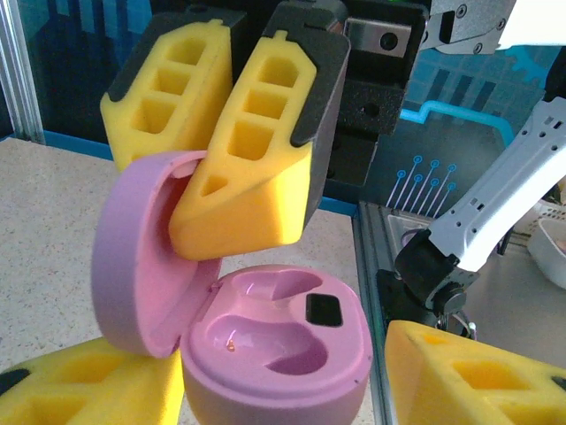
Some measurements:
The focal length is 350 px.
Who is nearer to the camera, the open lid near (133, 257) or the small dark rectangle near (325, 310)? Answer in a sentence. -> Comparing how far the open lid near (133, 257) and the small dark rectangle near (325, 310) are from the camera, the nearer is the open lid.
Estimate the camera's range to the spot at (457, 410). Answer in m. Answer in a sentence. -> By my estimate, the spot at (457, 410) is 0.05 m from the camera.
What's the range from the camera to the purple charging case near (274, 350) in m? Answer in a sentence. -> The range from the camera to the purple charging case near (274, 350) is 0.07 m.
the spot at (163, 276) further than 0.1 m from cam
Return a boolean. -> false
Please compare the spot at (450, 202) and the spot at (237, 249) and say which is nearer to the camera. Answer in a sentence. -> When the spot at (450, 202) and the spot at (237, 249) are compared by distance to the camera, the closer is the spot at (237, 249).
depth from camera for the spot at (160, 212)
Answer in m. Answer in a sentence. -> The range from the camera to the spot at (160, 212) is 0.07 m.
